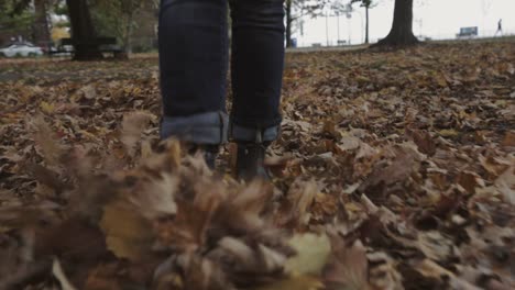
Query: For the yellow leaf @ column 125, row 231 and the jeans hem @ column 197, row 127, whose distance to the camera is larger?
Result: The jeans hem sits farther back.
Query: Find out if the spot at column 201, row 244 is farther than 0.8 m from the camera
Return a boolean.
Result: True
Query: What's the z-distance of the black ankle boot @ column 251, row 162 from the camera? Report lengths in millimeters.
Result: I'd say 2290 mm.
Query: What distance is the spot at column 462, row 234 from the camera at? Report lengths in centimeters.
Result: Close to 200.8 cm.
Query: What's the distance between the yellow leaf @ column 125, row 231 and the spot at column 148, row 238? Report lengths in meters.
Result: It's about 0.046 m.
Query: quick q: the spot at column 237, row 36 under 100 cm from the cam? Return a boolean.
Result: False
